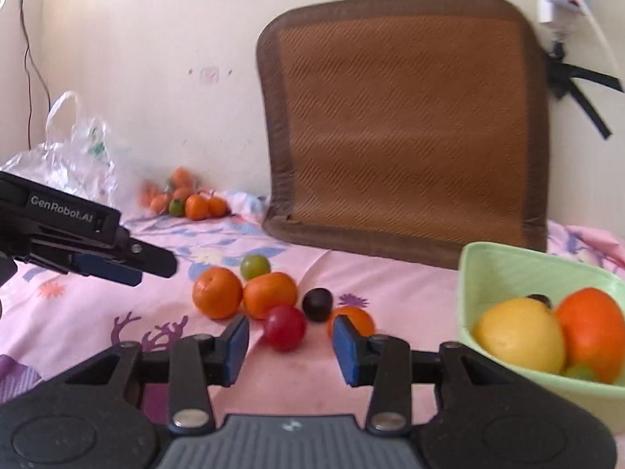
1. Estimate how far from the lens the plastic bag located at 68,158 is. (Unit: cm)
46.7
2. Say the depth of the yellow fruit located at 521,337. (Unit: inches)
5.2
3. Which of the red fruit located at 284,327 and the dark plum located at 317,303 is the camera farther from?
dark plum
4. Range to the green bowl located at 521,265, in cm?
23.5
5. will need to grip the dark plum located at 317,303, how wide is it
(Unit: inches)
0.9
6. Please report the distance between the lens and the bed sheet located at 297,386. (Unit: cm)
18.2
